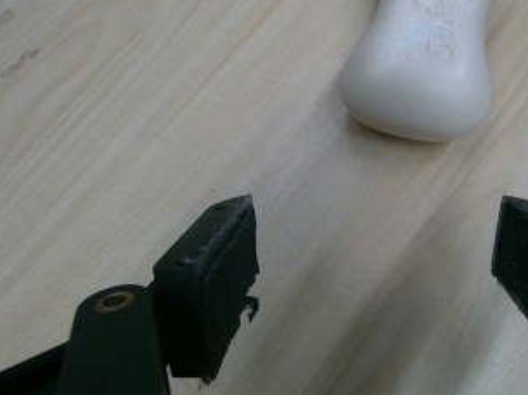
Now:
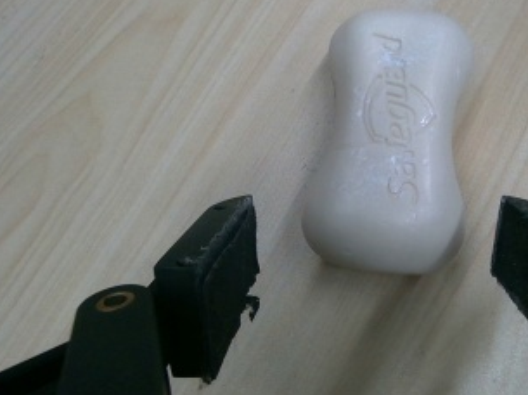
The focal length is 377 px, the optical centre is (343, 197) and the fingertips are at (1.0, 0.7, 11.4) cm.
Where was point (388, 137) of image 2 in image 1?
[430, 8]
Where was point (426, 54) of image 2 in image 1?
out of view
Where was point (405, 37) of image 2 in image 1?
out of view
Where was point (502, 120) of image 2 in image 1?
out of view
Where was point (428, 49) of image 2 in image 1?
out of view
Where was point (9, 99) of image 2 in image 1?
out of view
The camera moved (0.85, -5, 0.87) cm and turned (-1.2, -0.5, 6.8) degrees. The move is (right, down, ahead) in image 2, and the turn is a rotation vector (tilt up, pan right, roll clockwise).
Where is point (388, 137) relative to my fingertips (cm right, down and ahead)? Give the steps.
Same point in image 1: (430, 8)
Lens distortion: small
Without the rotation = (430, 8) rotated by (1.2, 0.5, -6.8) degrees = (411, -12)
Parallax in y = -12 − 137 = -149 px
Pixels from centre = -12 − 197 = -209 px
Depth = (focal length × move down − pixels from centre × move ahead) ÷ parallax = (377 × (-5) − (-209) × 0.87) ÷ (-149) = (-1885 − (-181.83)) ÷ (-149) = -1703.17 ÷ (-149) = 11.4 cm
Right of the camera = (x − centre x) × depth ÷ focal length = (388 − 343) × 11.4 ÷ 377 = 1.4 cm
Down from the camera = (y − centre y) × depth ÷ focal length = (137 − 197) × 11.4 ÷ 377 = -1.8 cm
Offset = (right, down, depth) − fingertips = (1.4, -1.8, 11.4) − (1.0, 0.7, 11.4) = (0.4, -2.5, 0.0) cm
Would closing now pinch that exact spot? no
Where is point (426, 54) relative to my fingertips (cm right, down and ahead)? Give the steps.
Same point in image 1: out of view, so can't triangulate
Depth by eye ≈ 12.1 cm
Right of the camera = (x − centre x) × depth ÷ focal length = (426 − 343) × 12.1 ÷ 377 = 2.7 cm
Down from the camera = (y − centre y) × depth ÷ focal length = (54 − 197) × 12.1 ÷ 377 = -4.6 cm
Offset = (right, down, depth) − fingertips = (2.7, -4.6, 12.1) − (1.0, 0.7, 11.4) = (1.7, -5.3, 0.7) cm
Would closing now pinch that exact spot? no
